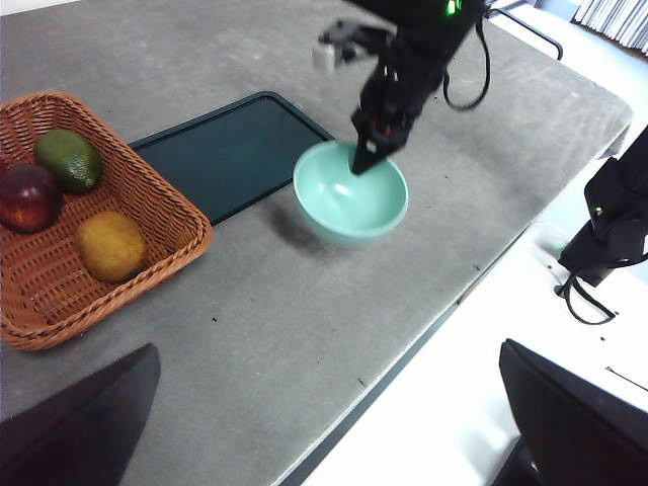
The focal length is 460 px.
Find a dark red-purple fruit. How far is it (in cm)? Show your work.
Location: (27, 197)
Opposite edges: (31, 163), (31, 233)
Apparent size = 233 - 163 = 70 px
Physical size ≈ 6.8 cm
Depth = focal length × physical size / apparent size = 460 × 6.8 / 70 = 44.7 cm
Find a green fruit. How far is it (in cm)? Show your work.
Location: (70, 161)
Opposite edges: (45, 133), (94, 185)
Apparent size = √((94 - 45)² + (185 - 133)²) = 71 px
Physical size ≈ 7.4 cm
Depth = focal length × physical size / apparent size = 460 × 7.4 / 71 = 47.9 cm
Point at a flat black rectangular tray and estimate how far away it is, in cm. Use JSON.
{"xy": [234, 152], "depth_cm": 61.2}
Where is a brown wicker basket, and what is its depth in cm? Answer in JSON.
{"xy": [193, 238], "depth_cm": 44.7}
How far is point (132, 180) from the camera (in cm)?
49.2
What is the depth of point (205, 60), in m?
0.735
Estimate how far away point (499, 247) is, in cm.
59.8
